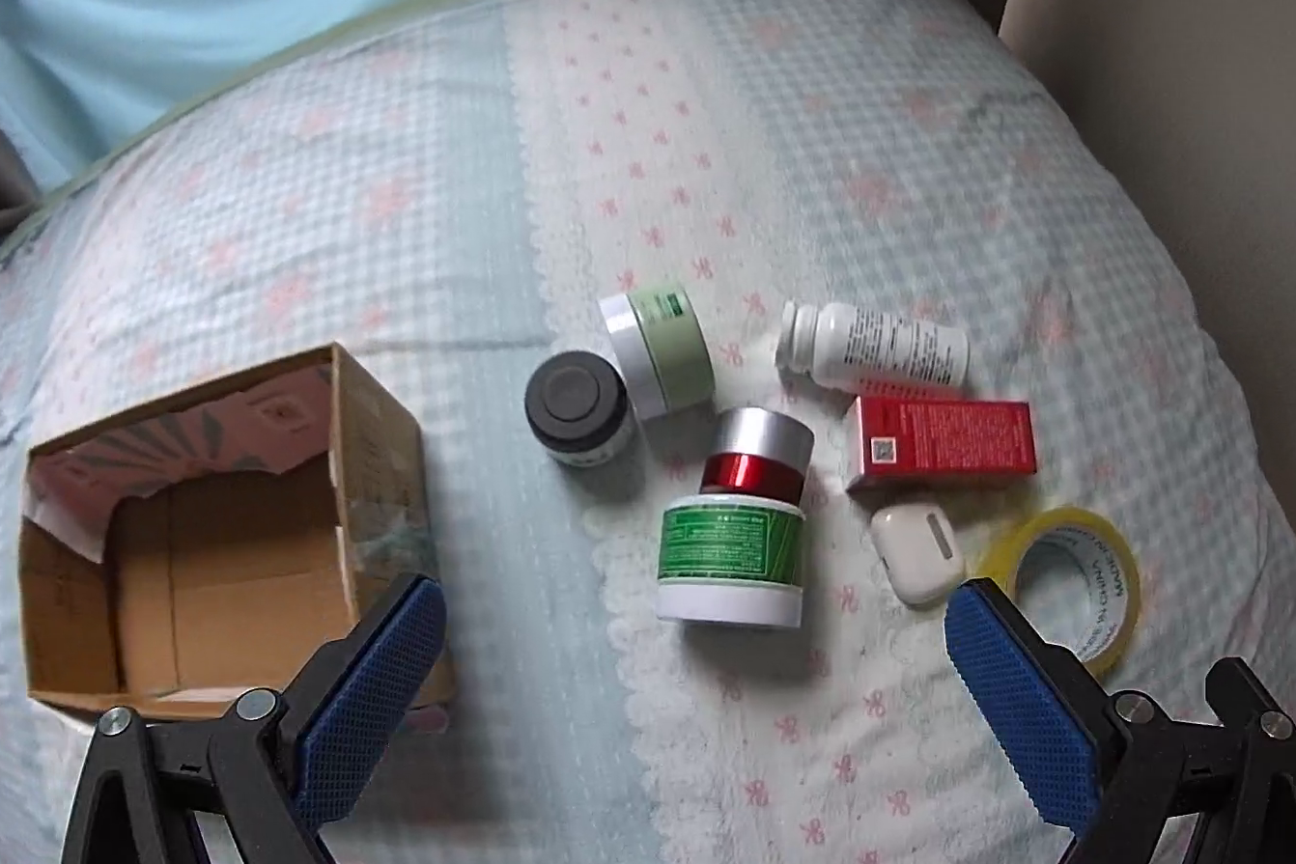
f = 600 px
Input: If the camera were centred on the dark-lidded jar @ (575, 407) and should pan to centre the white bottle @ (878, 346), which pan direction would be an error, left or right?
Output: left
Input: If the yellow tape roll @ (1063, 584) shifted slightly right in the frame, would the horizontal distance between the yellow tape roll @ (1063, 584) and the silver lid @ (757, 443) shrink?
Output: no
